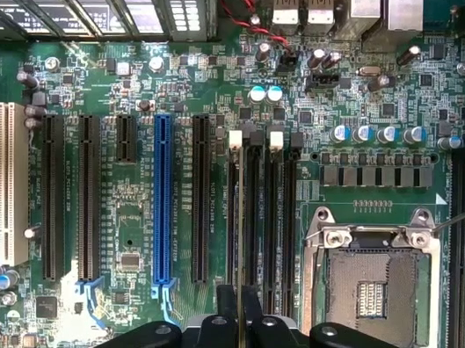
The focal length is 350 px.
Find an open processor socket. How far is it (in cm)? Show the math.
Location: (372, 287)
Opposite edges: (303, 283), (439, 284)
Span in pixels = √((439 − 303)² + (284 − 283)²) = 136 px
Real span ≈ 7.6 cm
Depth = focal length × real span / span in pixels = 350 × 7.6 / 136 = 19.6 cm
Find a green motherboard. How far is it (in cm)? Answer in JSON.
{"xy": [141, 221], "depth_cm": 19.4}
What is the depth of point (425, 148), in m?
0.19
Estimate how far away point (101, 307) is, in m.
0.20
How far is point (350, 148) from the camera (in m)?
0.19
